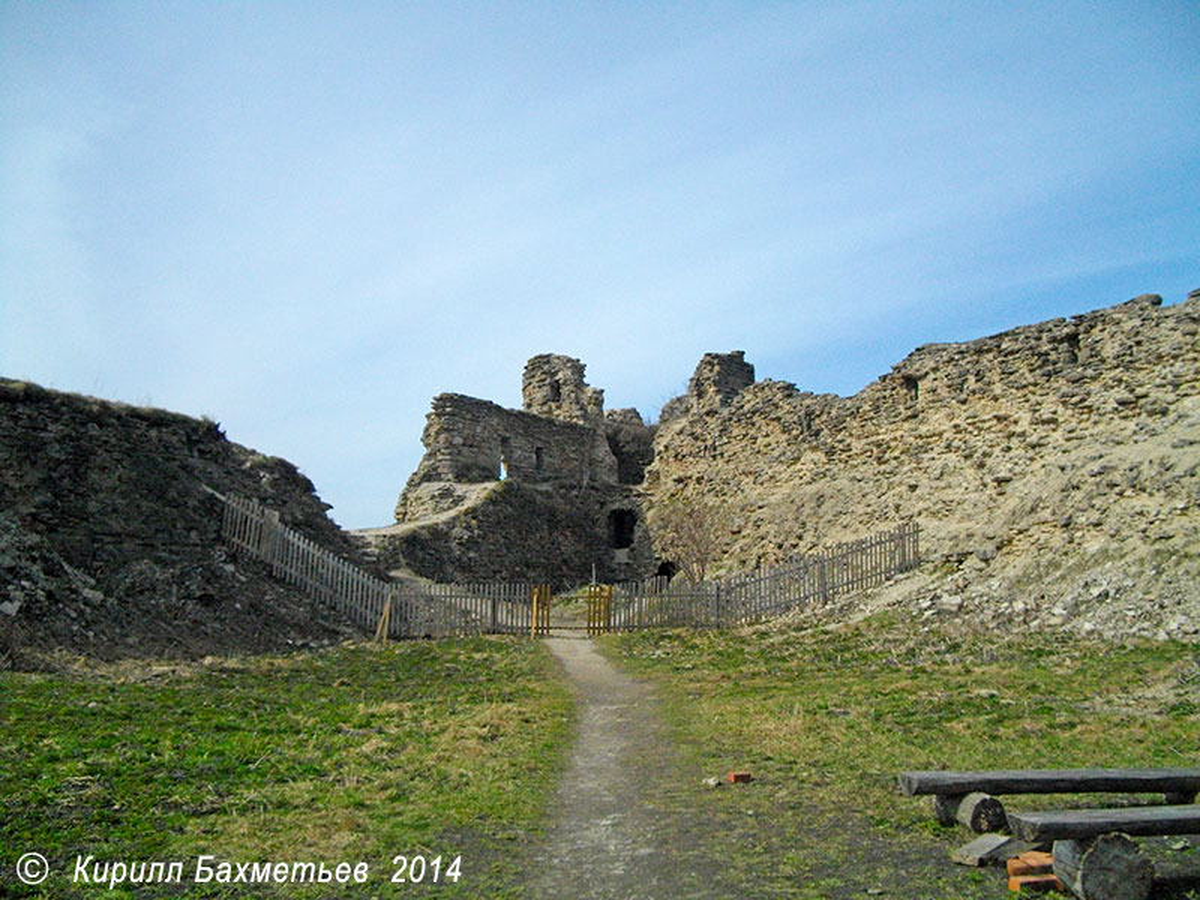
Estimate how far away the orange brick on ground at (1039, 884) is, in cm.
521.5
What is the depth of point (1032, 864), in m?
5.316
